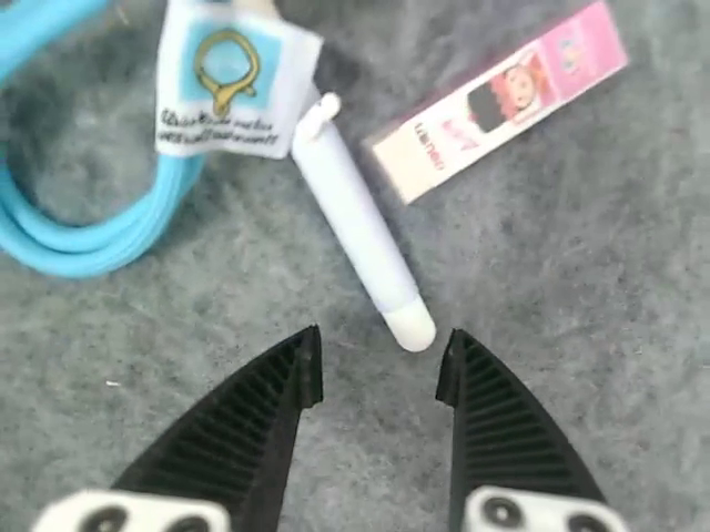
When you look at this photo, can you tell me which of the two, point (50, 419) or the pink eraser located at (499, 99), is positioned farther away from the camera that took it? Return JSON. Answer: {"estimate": "point (50, 419)"}
